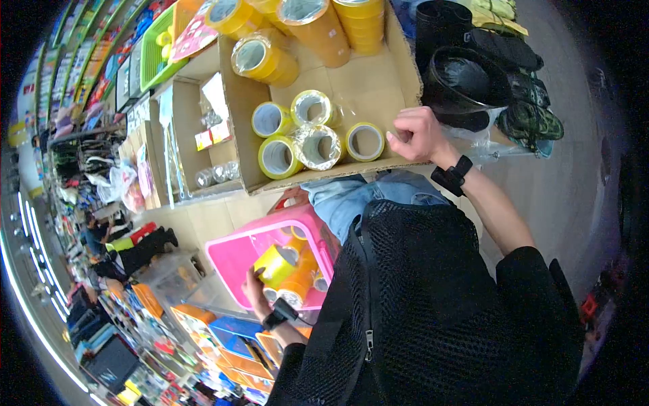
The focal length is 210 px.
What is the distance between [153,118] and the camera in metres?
0.610

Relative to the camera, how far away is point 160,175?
0.672 m

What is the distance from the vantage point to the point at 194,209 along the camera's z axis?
1735 millimetres

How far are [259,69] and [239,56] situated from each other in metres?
0.085

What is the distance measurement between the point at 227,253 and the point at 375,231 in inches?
31.66

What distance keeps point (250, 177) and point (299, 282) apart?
53.6 centimetres

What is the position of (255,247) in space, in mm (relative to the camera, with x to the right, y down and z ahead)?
(-317, 236, 1057)

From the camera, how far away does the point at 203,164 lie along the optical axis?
0.618m

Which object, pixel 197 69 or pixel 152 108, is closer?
pixel 197 69

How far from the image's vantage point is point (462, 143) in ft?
1.415

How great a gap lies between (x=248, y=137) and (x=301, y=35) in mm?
261

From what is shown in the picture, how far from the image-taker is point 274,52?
368 mm

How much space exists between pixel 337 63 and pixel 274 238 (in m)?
0.800

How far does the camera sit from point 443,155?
0.276 metres

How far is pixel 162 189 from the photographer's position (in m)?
0.689

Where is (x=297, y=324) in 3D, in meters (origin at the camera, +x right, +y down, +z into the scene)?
(-0.045, 0.306, 0.459)

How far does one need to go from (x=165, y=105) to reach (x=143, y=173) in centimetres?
29.2

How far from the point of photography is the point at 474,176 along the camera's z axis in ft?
0.826

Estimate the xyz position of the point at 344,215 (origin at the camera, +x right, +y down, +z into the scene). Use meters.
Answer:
(0.076, 0.033, 0.544)
